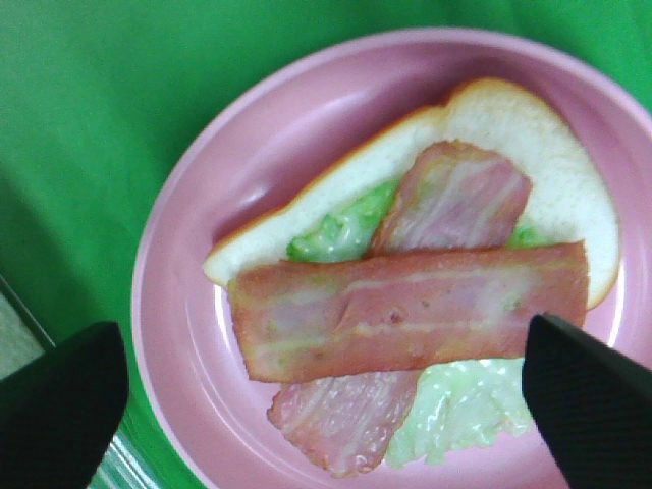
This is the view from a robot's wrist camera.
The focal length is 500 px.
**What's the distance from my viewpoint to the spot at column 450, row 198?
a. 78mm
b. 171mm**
b.

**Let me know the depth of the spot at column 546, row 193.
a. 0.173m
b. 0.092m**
a.

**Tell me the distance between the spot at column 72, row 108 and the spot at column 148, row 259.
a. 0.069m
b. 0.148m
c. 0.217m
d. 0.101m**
a.

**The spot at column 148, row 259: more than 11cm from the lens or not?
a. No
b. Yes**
b.

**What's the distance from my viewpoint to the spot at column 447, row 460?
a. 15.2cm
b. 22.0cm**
b.

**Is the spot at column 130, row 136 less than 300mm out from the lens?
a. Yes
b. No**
a.

